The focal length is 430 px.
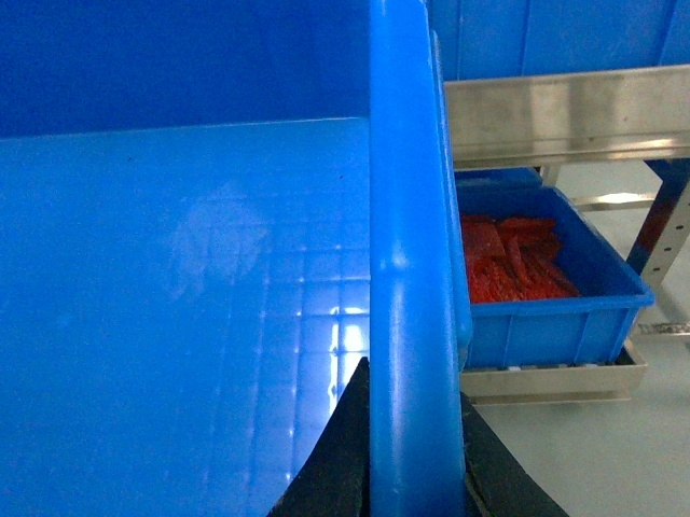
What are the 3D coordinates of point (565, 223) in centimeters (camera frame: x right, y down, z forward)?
(52.8, -10.9, 106.9)

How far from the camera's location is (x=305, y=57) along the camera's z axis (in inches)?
10.37

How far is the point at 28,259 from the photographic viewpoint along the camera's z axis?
28.0cm

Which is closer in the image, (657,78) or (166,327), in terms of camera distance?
(166,327)

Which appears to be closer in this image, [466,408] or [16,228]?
[466,408]

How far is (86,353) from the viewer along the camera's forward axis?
0.251 metres

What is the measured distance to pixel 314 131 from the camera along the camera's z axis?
30.3 centimetres

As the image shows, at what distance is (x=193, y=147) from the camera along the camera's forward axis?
30.7cm

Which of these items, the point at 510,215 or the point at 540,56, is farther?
the point at 510,215

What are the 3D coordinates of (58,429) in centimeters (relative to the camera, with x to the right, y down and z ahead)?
(-16.0, 8.9, 23.4)

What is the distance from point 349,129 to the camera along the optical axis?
30.1cm

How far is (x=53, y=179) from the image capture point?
0.304m

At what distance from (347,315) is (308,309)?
0.023 metres

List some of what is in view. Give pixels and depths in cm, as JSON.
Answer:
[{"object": "red frame post", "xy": [663, 231], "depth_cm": 79.3}]

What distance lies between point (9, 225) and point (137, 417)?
17.0cm

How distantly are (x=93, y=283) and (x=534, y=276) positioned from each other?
3.146 feet

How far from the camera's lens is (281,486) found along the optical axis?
210 millimetres

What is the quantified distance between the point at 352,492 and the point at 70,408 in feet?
0.787
